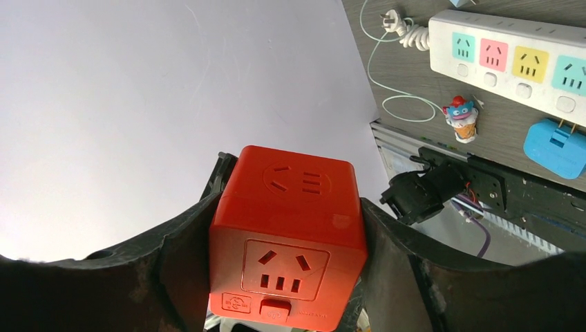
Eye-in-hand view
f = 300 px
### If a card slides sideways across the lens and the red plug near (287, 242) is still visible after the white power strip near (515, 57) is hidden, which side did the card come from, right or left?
right

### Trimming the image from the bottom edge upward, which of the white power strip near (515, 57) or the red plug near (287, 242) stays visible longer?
the white power strip

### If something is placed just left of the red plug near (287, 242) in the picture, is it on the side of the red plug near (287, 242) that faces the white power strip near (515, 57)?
no

